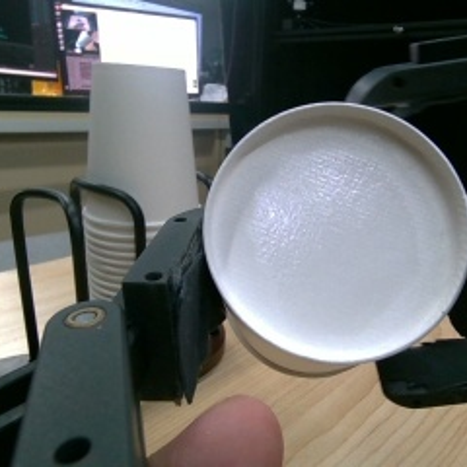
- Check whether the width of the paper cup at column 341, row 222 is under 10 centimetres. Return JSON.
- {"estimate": true}
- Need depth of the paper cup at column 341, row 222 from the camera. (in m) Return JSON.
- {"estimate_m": 0.091}
